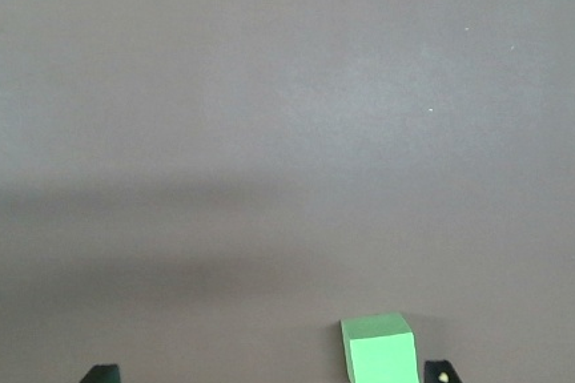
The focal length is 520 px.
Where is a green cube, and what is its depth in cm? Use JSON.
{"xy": [380, 339], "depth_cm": 47.2}
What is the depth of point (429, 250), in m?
0.52
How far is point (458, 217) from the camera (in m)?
0.52
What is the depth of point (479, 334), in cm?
53.2
